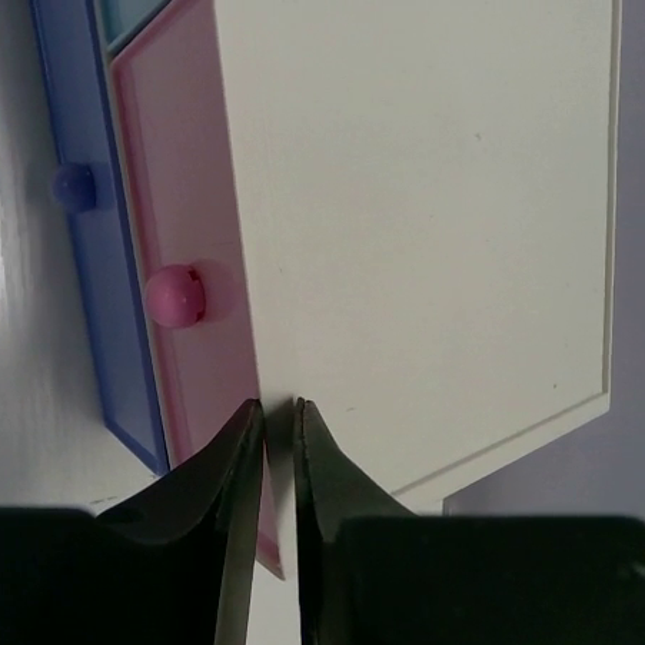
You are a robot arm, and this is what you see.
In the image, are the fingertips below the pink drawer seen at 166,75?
Yes.

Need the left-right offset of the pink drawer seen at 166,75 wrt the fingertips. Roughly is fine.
For the pink drawer seen at 166,75: 3 centimetres left.

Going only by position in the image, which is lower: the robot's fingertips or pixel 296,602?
Pixel 296,602 is lower in the image.

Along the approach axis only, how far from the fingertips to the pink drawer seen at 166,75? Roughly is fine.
About 6 centimetres.

